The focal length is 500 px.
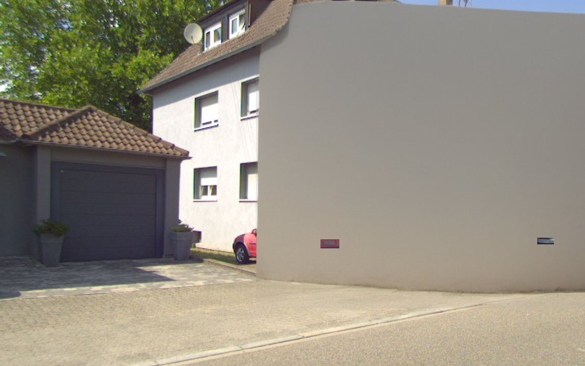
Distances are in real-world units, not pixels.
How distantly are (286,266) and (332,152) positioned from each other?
15.7ft

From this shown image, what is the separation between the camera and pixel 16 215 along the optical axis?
1254 cm

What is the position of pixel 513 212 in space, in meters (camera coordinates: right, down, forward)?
(10.81, 1.35, 24.33)

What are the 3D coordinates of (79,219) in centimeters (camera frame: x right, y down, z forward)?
(-536, 90, 1290)

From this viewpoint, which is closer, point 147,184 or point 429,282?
point 429,282

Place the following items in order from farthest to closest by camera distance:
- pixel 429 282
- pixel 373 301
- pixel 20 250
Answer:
1. pixel 20 250
2. pixel 429 282
3. pixel 373 301

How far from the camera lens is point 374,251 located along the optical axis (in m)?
18.1

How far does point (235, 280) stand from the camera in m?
10.7

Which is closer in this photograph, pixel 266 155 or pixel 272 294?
pixel 272 294

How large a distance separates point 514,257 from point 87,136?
1422cm

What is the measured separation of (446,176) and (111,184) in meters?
13.8

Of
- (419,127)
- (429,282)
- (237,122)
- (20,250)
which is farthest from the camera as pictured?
(419,127)

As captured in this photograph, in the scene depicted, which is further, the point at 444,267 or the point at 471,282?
the point at 444,267

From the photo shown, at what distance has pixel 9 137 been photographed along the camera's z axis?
1251cm

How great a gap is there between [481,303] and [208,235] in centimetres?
1232

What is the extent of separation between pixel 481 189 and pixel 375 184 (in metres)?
6.10

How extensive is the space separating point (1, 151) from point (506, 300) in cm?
1180

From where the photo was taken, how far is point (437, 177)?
20.5 metres

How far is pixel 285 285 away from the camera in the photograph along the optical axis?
33.8 feet

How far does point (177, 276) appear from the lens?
11.1 m

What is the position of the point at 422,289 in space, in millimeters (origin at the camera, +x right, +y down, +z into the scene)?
(2732, 2141, 10360)

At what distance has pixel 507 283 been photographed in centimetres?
1142

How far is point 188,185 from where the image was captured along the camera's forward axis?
21.0 metres
